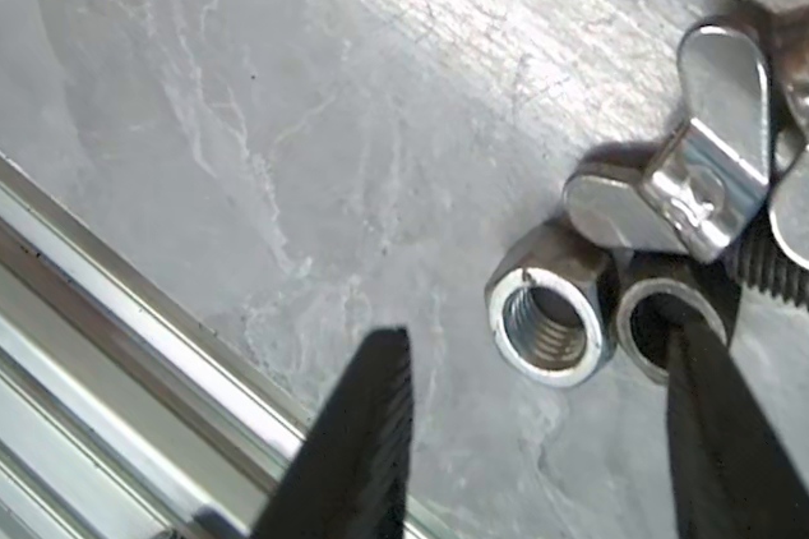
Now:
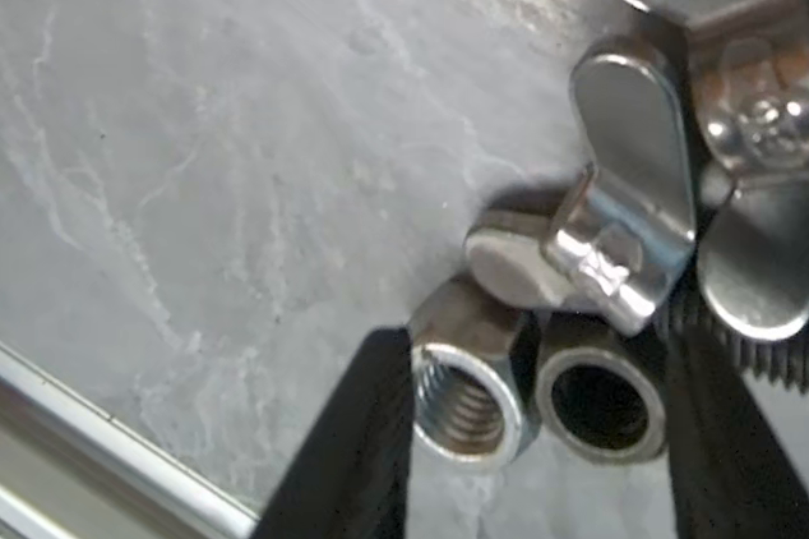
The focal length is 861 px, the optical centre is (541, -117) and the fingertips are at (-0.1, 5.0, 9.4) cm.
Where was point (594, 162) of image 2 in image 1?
[687, 119]
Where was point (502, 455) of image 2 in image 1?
[581, 372]
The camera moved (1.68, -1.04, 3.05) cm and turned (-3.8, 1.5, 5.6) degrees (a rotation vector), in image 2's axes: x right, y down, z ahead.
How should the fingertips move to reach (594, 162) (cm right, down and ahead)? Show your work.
Match in image 1: (687, 119)
Lens distortion: small
With the camera's turn undone = (687, 119) rotated by (3.8, -1.5, -5.6) degrees = (681, 44)
Shift in y = 44 - 162 = -118 px
Pixels from centre = 44 - (-117) = 161 px
Depth = (focal length * move down - pixels from centre * move ahead) / shift = (861 * (-1.04) - 161 * 3.05) / (-118) = (-895.44 - 491.05) / (-118) = -1386.49 / (-118) = 11.7 cm
Right of the camera ~ 0.7 cm
Down from the camera ~ 3.6 cm
From the fingertips = (right, down, depth) - fingertips = (0.7, 3.6, 11.7) - (-0.1, 5.0, 9.4) = (0.8, -1.4, 2.3) cm
Between the fingers? no
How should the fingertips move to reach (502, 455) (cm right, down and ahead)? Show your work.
Match in image 1: (581, 372)
Lens distortion: small
With the camera's turn undone = (581, 372) rotated by (3.8, -1.5, -5.6) degrees = (601, 294)
Shift in y = 294 - 455 = -161 px
Pixels from centre = 294 - (-117) = 411 px
Depth = (focal length * move down - pixels from centre * move ahead) / shift = (861 * (-1.04) - 411 * 3.05) / (-161) = (-895.44 - 1253.55) / (-161) = -2148.99 / (-161) = 13.3 cm
Right of the camera ~ -0.6 cm
Down from the camera ~ 8.3 cm
From the fingertips = (right, down, depth) - fingertips = (-0.6, 8.3, 13.3) - (-0.1, 5.0, 9.4) = (-0.5, 3.3, 3.9) cm
Between the fingers? no
